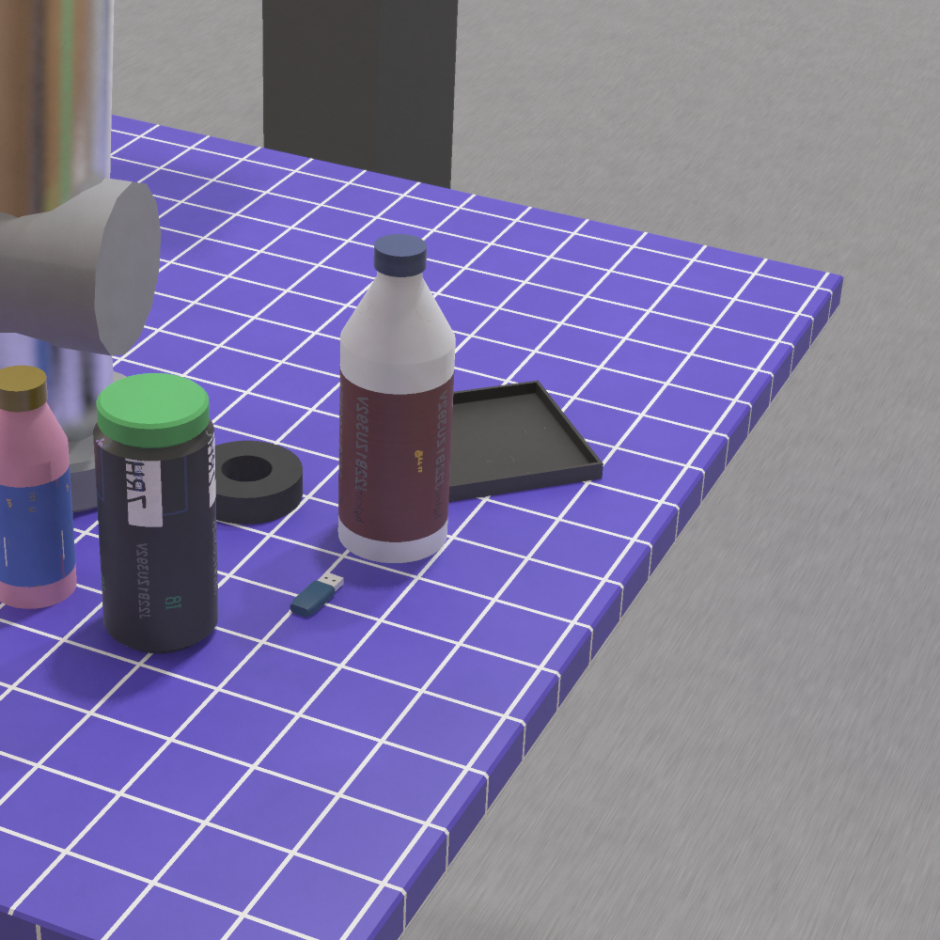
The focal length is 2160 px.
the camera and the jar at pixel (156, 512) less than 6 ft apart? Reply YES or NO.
YES
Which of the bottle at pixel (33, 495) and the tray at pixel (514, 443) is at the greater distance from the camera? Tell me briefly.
I think the tray.
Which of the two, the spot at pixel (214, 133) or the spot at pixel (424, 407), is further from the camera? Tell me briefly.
That would be the spot at pixel (214, 133).
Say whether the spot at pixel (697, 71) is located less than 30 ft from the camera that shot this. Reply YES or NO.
YES
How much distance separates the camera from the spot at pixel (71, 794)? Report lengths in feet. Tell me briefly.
Somewhere near 3.6 ft.
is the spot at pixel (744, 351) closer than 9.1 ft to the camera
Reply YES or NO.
YES
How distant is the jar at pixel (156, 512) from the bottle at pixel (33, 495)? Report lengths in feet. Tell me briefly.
0.3 ft
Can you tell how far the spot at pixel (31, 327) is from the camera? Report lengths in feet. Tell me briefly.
4.2 ft, roughly.
